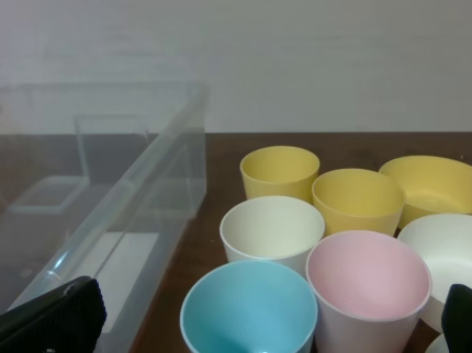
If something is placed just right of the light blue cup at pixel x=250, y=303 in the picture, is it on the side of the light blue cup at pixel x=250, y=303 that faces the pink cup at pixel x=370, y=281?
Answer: yes
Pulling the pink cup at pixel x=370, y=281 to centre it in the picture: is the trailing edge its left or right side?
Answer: right
